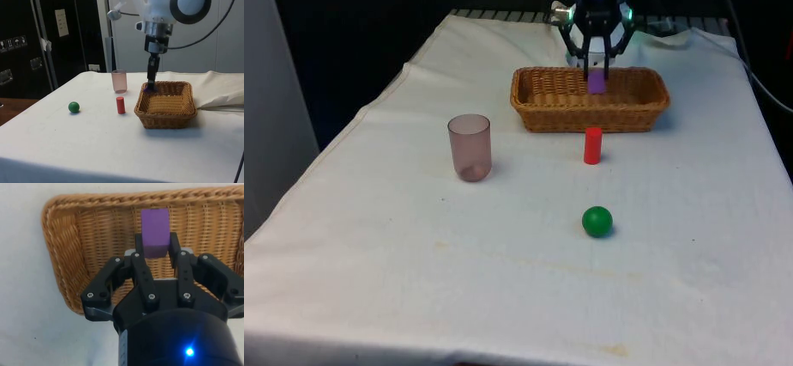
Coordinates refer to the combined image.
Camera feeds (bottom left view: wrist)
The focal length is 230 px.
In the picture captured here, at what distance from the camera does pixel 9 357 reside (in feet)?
1.75

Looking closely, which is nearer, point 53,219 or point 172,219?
point 53,219

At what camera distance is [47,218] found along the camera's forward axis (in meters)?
0.28

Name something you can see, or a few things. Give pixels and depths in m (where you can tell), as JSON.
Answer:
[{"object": "basket", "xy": [68, 259], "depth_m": 0.341}, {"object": "block", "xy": [154, 232]}]

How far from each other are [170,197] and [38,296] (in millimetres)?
301

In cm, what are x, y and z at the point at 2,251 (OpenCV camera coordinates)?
(-20.2, -4.5, 39.3)

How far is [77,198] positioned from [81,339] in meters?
0.31

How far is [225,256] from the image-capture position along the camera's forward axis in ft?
1.19

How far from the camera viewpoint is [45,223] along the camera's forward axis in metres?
0.29

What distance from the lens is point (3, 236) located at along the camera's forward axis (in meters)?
0.38

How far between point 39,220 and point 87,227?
78mm

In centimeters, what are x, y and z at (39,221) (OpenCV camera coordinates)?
(-12.9, -8.9, 36.2)

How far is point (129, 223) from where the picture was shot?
34.1 cm

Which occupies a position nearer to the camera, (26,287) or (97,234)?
(97,234)

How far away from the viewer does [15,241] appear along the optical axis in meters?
0.38

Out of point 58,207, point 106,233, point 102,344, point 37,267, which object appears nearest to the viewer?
point 58,207

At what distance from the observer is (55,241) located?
30.7 centimetres

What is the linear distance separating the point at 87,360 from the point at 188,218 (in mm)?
373
